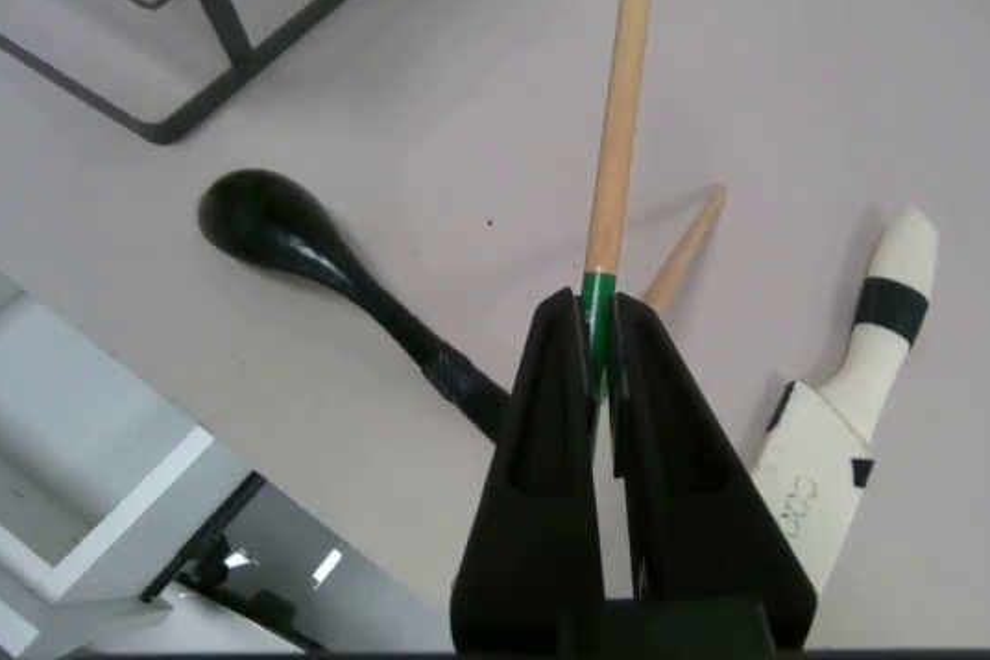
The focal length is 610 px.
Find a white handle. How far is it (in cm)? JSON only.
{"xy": [898, 281], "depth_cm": 28.8}
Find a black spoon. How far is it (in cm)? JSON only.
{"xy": [266, 224], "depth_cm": 22.8}
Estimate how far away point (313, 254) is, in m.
0.226
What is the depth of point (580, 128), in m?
0.310
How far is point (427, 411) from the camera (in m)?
0.243
